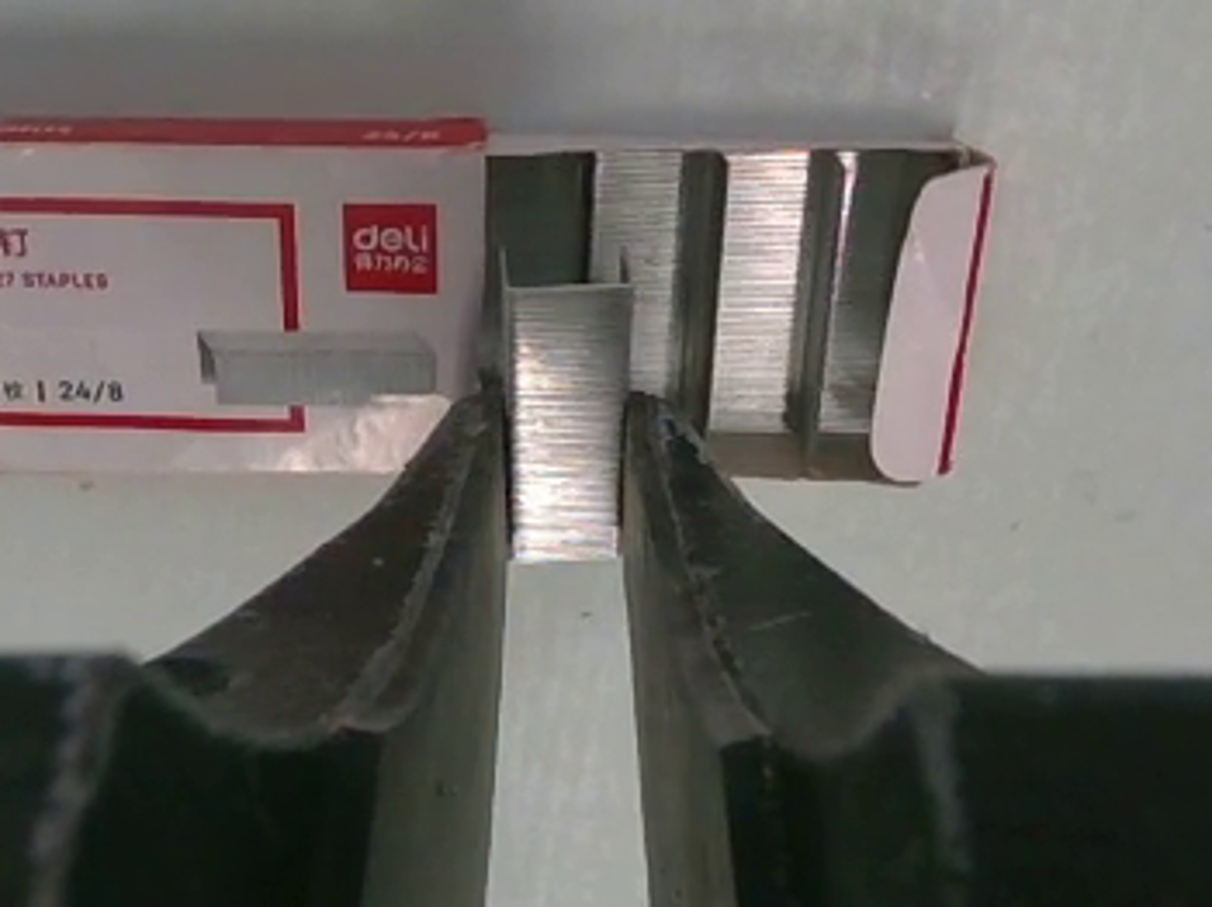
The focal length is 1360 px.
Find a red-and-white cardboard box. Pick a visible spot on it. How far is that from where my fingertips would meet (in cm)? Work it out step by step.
Where the fingertips would meet: at (565, 429), depth ~ 14.9 cm
Red-and-white cardboard box: at (133, 292), depth ~ 14.4 cm
Ahead = object depth - fingertip depth = 14.4 - 14.9 = -0.5 cm
Right of the fingertips ~ -4.6 cm
Down from the fingertips ~ -1.5 cm
Total distance = sqrt(ahead**2 + right**2 + down**2) = sqrt((-0.5)**2 + (-4.6)**2 + (-1.5)**2) = 4.9 cm
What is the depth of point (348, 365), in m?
0.147
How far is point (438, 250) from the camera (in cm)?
14.2
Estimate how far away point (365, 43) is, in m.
0.146
